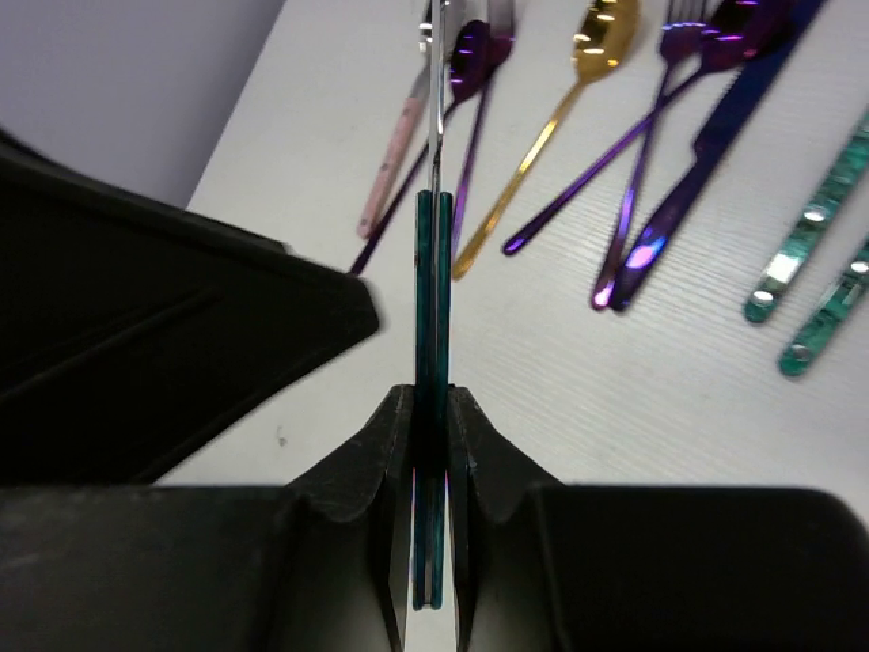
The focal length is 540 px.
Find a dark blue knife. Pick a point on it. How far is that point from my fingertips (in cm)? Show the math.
Where the fingertips would meet: at (429, 398), depth ≈ 14.9 cm
Dark blue knife: at (735, 109), depth ≈ 28.8 cm
Forward = object depth − fingertip depth = 28.8 − 14.9 = 13.9 cm
Right of the fingertips ≈ 16.6 cm
Down from the fingertips ≈ -13.7 cm
Straight-line distance = √(forward² + right² + down²) = √(13.9² + 16.6² + (-13.7)²) = 25.6 cm
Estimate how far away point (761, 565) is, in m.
0.030
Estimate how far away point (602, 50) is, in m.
0.326
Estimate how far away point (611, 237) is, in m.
0.311
